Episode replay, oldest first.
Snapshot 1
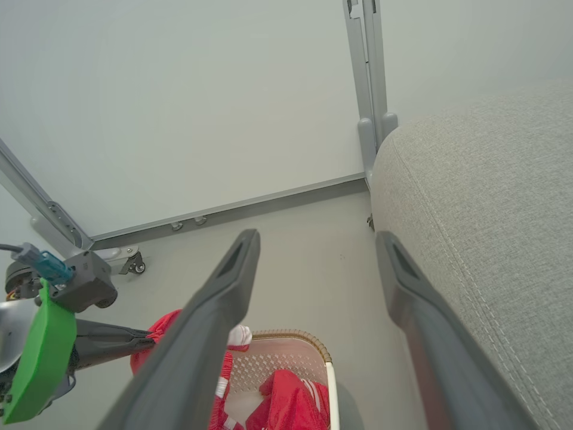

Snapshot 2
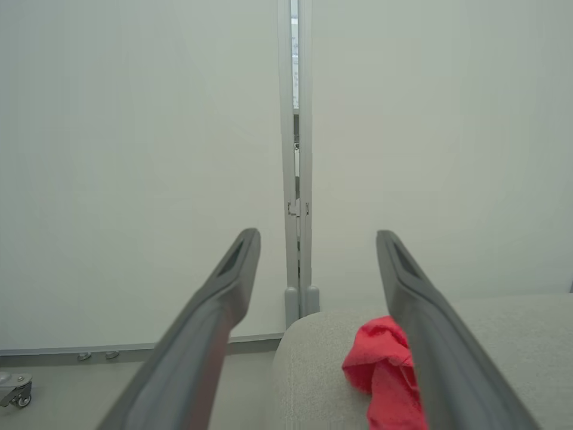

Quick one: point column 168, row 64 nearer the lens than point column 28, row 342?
Yes
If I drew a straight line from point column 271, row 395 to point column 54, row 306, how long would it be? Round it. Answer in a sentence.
Point column 54, row 306 lies at a distance from point column 271, row 395 of about 0.79 m.
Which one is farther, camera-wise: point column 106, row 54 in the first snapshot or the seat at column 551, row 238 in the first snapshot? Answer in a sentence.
Of point column 106, row 54 in the first snapshot and the seat at column 551, row 238 in the first snapshot, the one sitting further away is point column 106, row 54 in the first snapshot.
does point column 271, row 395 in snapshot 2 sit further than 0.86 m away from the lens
No
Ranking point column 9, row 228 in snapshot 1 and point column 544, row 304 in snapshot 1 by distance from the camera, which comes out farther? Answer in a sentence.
Out of point column 9, row 228 in snapshot 1 and point column 544, row 304 in snapshot 1, the one further from the camera is point column 9, row 228 in snapshot 1.
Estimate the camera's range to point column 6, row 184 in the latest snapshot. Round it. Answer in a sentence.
The distance from the camera to point column 6, row 184 in the latest snapshot comes out to 0.79 m.
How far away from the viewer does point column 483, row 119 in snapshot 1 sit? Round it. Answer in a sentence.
From where the picture was taken, point column 483, row 119 in snapshot 1 is about 0.35 m away.
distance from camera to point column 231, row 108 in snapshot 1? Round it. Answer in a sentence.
Along the camera's viewing axis, point column 231, row 108 in snapshot 1 is 0.76 m out.
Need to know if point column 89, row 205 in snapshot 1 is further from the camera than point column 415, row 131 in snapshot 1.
Yes
